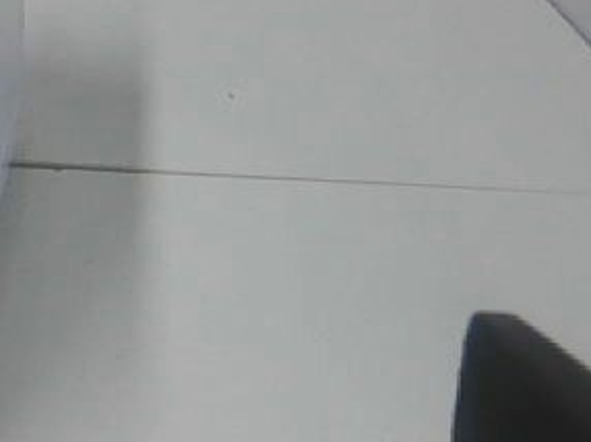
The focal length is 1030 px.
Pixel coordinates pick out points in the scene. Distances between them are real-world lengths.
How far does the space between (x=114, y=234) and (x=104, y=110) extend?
0.136 metres

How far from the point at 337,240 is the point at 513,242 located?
0.298 feet

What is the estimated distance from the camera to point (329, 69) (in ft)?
2.329

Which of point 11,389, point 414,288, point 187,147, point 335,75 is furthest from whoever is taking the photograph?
point 335,75

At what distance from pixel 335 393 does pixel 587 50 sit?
0.451m

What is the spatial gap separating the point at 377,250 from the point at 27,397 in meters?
0.196

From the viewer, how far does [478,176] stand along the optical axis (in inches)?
23.71

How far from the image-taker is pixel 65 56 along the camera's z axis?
2.225 ft

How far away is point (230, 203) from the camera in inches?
21.44

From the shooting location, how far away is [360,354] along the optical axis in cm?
45.5

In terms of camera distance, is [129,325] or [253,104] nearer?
[129,325]

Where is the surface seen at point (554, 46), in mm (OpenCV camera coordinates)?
(191, -130, 788)

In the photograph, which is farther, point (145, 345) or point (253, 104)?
point (253, 104)

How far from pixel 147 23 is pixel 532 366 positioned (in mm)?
665

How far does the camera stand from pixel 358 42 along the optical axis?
0.755m

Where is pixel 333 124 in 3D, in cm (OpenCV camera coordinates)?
(2.4, -5.9, 63.7)

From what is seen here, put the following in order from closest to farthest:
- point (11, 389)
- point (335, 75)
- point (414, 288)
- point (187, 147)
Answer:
1. point (11, 389)
2. point (414, 288)
3. point (187, 147)
4. point (335, 75)

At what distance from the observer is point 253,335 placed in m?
0.456

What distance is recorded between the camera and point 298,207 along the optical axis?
54.9cm

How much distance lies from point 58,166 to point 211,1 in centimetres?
28.8

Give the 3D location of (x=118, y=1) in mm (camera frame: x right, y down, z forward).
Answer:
(-135, -169, 777)

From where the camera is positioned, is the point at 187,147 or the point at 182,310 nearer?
the point at 182,310

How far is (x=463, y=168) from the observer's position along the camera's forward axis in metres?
0.607
